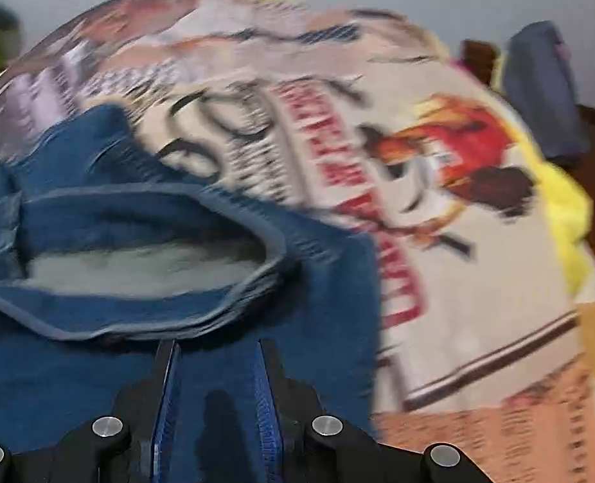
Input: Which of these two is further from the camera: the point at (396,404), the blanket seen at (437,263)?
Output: blanket seen at (437,263)
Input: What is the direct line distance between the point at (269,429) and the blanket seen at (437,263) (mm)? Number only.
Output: 200
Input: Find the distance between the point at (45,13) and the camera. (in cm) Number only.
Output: 113.9
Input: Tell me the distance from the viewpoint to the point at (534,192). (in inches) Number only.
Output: 11.5
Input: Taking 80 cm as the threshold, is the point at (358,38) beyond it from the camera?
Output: No
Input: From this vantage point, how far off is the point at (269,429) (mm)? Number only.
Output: 81
